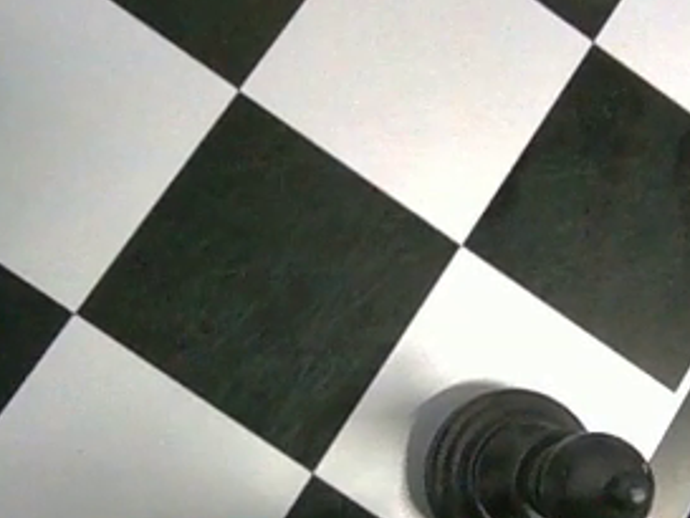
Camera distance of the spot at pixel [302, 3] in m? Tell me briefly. About 0.119 meters from the camera.
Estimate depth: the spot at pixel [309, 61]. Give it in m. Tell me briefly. 0.118 meters or so.
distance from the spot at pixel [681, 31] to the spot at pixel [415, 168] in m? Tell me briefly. Straight line: 0.040 meters.
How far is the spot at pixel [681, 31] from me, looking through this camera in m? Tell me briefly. Looks like 0.126 meters.
